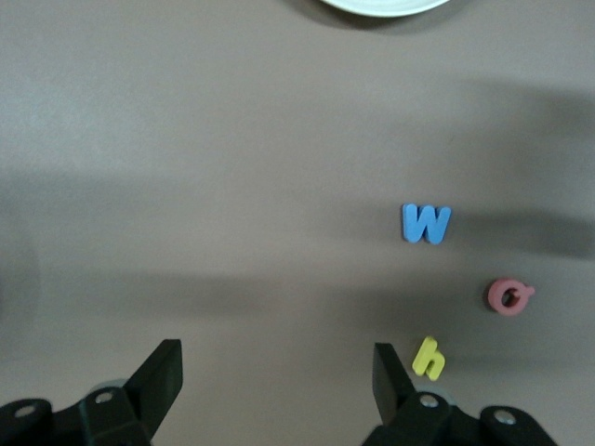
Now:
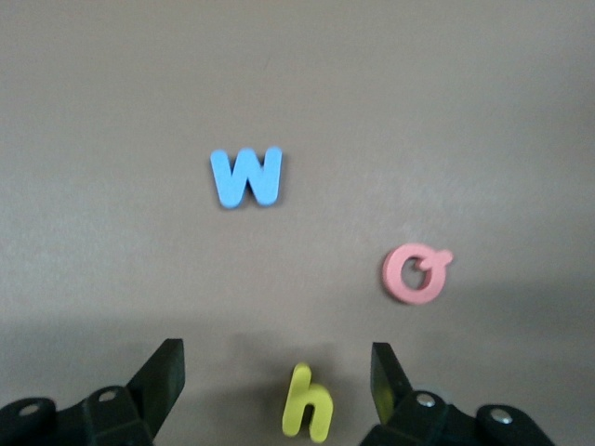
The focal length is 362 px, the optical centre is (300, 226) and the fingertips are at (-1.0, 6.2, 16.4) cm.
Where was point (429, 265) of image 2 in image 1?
[519, 294]
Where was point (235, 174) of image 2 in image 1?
[419, 222]
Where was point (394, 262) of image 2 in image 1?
[500, 290]
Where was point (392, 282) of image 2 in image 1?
[495, 300]
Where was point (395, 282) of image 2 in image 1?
[497, 300]
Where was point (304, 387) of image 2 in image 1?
[430, 350]
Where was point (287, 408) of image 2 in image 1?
[416, 360]
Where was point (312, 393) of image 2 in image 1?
[435, 355]
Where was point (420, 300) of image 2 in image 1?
[508, 314]
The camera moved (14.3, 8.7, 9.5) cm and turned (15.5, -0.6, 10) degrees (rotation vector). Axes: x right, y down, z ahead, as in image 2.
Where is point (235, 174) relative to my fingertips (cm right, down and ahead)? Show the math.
Match in image 1: (419, 222)
Lens distortion: small
With the camera's turn undone = (419, 222) rotated by (-15.5, 0.6, -10) degrees = (433, 300)
Disparity in x = 433 - 235 = 198 px
Pixels from centre = 433 - 300 = 133 px
Depth = (focal length * move right - pixels from centre * move ahead) / disparity = (362 * 14.3 - 133 * 9.5) / 198 = (5176.6 - 1263.5) / 198 = 3913.1 / 198 = 19.8 cm
Right of the camera = (x - centre x) * depth / focal length = (235 - 300) * 19.8 / 362 = -3.6 cm
Down from the camera = (y - centre y) * depth / focal length = (174 - 226) * 19.8 / 362 = -2.8 cm
Offset = (right, down, depth) - fingertips = (-3.6, -2.8, 19.8) - (-1.0, 6.2, 16.4) = (-2.6, -9.0, 3.4) cm
Between the fingers? no
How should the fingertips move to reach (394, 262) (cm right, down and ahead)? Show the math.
Match in image 1: (500, 290)
Lens distortion: small
With the camera's turn undone = (500, 290) rotated by (-15.5, 0.6, -10) degrees = (538, 358)
Disparity in x = 538 - 394 = 144 px
Pixels from centre = 538 - 300 = 238 px
Depth = (focal length * move right - pixels from centre * move ahead) / disparity = (362 * 14.3 - 238 * 9.5) / 144 = (5176.6 - 2261) / 144 = 2915.6 / 144 = 20.2 cm
Right of the camera = (x - centre x) * depth / focal length = (394 - 300) * 20.2 / 362 = 5.2 cm
Down from the camera = (y - centre y) * depth / focal length = (262 - 226) * 20.2 / 362 = 2.0 cm
Offset = (right, down, depth) - fingertips = (5.2, 2.0, 20.2) - (-1.0, 6.2, 16.4) = (6.2, -4.2, 3.8) cm
Between the fingers? no
